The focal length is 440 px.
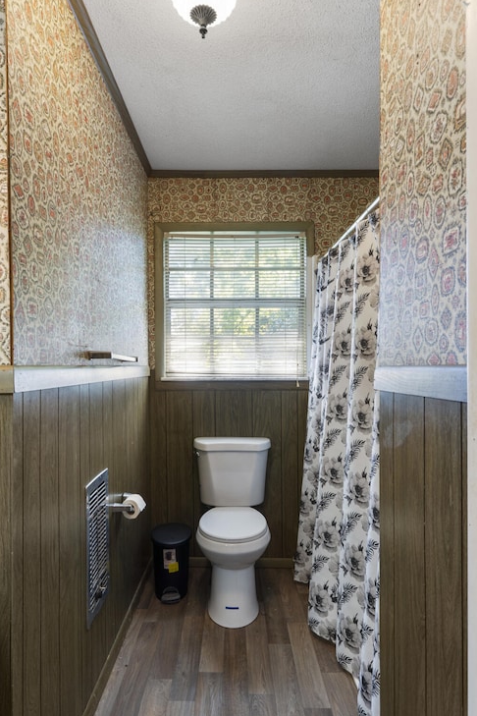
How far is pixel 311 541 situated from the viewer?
2.53 m

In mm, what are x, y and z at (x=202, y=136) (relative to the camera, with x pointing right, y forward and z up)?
(-194, 2437, 1192)

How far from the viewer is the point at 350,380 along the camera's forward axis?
185 centimetres

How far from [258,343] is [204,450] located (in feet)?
2.54

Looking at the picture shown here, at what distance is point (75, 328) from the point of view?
152 centimetres

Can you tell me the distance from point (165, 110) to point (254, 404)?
5.48 feet

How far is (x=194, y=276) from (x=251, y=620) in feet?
6.56

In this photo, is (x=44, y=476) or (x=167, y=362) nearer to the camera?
(x=44, y=476)

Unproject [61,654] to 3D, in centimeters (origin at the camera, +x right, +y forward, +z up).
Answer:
(-54, 131, -90)

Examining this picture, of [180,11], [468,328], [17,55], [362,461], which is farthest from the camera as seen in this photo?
[362,461]

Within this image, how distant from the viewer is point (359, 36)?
67.5 inches

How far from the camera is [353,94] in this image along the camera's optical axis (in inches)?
81.6

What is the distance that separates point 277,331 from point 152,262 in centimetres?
92

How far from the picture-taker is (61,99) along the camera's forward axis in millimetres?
1411

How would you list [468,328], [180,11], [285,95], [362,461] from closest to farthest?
[468,328] → [180,11] → [362,461] → [285,95]

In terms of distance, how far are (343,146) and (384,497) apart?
6.87 feet

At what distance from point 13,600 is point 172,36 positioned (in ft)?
6.28

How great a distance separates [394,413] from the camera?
111cm

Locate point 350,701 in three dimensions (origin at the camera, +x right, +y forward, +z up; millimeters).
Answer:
(427, 1644, -1305)

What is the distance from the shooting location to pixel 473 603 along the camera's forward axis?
2.12 ft

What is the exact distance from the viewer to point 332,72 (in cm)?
191

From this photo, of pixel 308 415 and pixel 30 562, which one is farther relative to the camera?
pixel 308 415

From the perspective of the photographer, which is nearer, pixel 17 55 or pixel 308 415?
pixel 17 55
